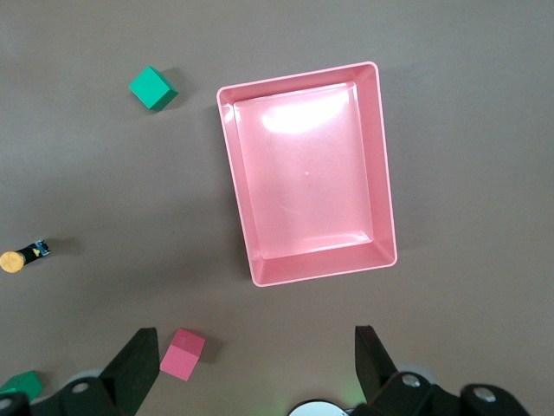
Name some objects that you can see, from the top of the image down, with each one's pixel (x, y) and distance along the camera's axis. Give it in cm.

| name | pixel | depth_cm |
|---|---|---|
| green cube | [151, 87] | 53.6 |
| pink plastic tray | [306, 152] | 60.5 |
| pink cube | [182, 356] | 62.9 |
| green cube | [28, 383] | 67.9 |

